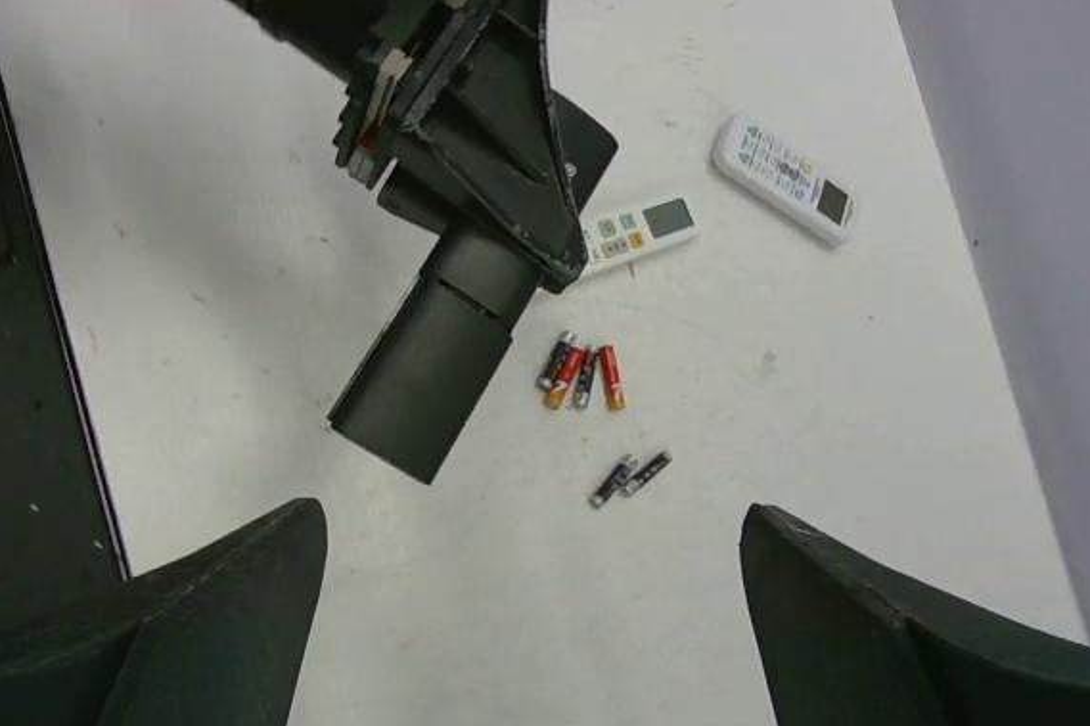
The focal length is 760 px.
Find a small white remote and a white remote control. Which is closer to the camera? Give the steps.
Small white remote: at (633, 232), depth ≈ 51.2 cm
White remote control: at (772, 169), depth ≈ 57.0 cm
Comparison: 51.2 < 57.0
Closer: small white remote
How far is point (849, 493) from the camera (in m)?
0.578
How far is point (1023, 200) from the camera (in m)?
0.656
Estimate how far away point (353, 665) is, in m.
0.420
